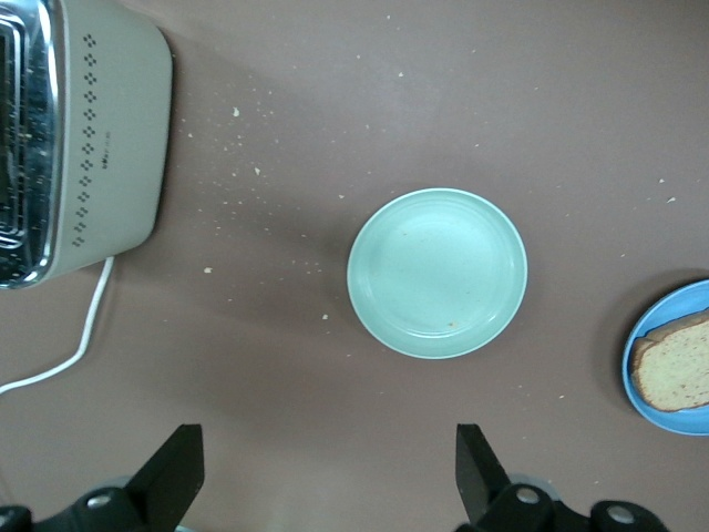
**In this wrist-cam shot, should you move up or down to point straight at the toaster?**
Go up to aim at the toaster.

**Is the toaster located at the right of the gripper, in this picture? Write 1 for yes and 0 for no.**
0

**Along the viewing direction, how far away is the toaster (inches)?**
I'd say 12.5 inches.

